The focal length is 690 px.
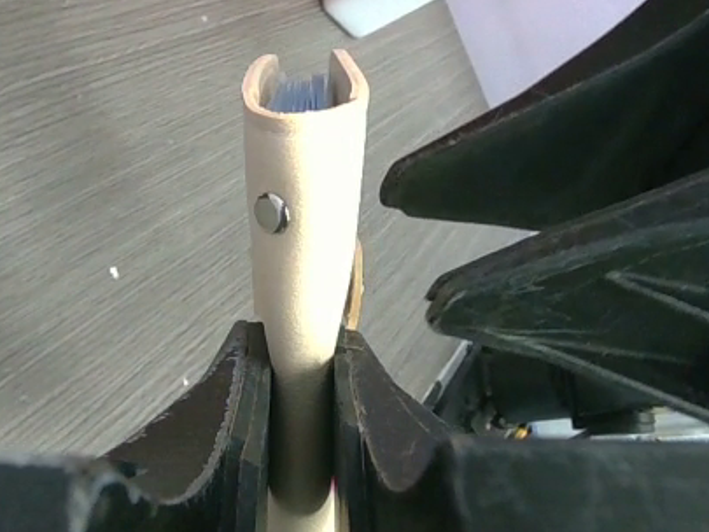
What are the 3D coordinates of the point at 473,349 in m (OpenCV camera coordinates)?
(0.094, 0.066, 0.554)

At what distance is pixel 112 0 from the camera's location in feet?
1.113

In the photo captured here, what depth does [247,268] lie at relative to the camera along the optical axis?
375 mm

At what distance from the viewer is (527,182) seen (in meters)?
0.185

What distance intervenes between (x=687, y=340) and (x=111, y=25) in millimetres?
298

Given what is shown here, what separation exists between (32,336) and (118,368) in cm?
4.1

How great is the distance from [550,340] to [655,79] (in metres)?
0.072

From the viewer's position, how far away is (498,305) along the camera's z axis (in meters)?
0.141

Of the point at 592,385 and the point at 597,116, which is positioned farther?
the point at 592,385

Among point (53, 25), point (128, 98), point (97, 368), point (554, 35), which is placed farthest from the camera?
point (554, 35)

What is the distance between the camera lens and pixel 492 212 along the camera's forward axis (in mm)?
189

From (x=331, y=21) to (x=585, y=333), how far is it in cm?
41.2

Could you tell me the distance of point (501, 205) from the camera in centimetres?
18.8

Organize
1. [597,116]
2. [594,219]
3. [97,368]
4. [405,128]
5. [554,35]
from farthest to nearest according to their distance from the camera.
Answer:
[554,35] > [405,128] > [97,368] > [597,116] > [594,219]

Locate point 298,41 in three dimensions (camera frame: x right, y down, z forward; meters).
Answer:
(-0.039, -0.154, 0.466)

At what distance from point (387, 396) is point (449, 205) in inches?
3.67

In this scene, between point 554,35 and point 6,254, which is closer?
point 6,254

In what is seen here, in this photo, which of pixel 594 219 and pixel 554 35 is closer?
pixel 594 219

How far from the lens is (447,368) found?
1.730 feet

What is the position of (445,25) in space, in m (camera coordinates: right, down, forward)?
(0.090, -0.238, 0.682)

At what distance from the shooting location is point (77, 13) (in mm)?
320

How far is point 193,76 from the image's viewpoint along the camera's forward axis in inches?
14.74

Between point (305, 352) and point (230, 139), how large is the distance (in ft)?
0.955
